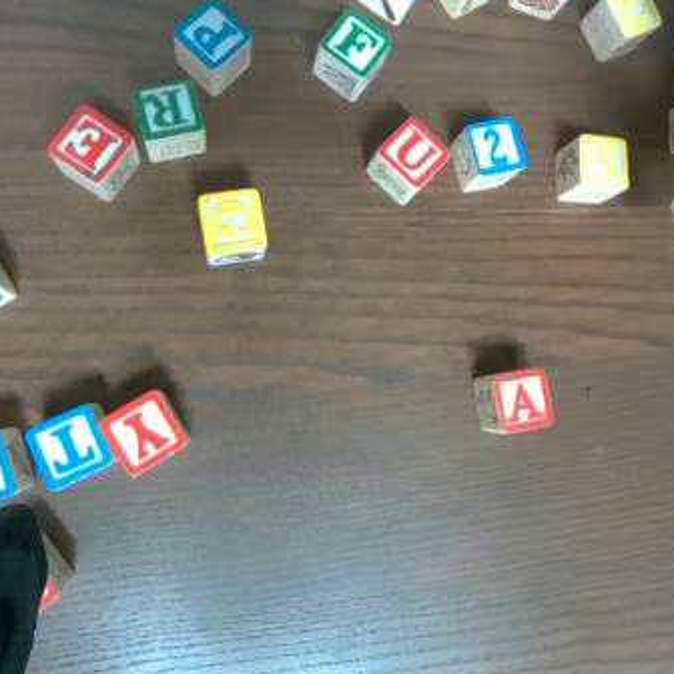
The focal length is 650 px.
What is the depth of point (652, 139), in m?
0.41
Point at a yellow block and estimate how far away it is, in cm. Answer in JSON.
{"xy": [628, 1], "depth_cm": 38.5}
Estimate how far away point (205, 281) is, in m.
0.34
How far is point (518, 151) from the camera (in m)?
0.36
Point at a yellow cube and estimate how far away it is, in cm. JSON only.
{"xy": [233, 221], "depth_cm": 32.1}
